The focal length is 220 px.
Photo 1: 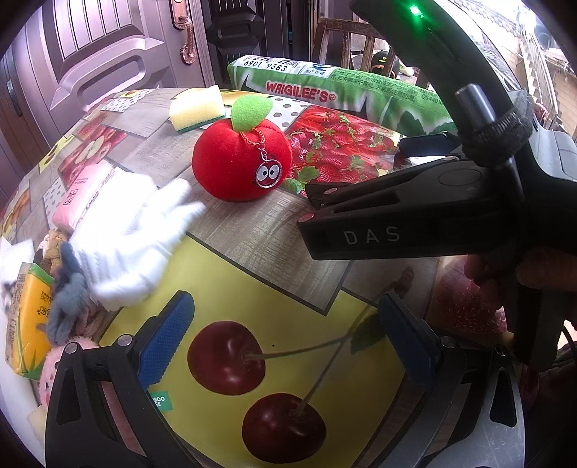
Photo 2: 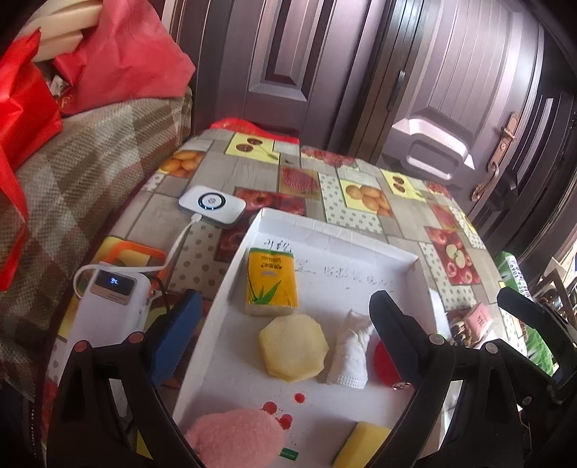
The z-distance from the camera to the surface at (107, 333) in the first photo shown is 10 cm.
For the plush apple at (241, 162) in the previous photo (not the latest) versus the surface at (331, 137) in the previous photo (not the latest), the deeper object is the surface at (331, 137) in the previous photo (not the latest).
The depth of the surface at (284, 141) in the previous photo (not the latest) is 14 cm.
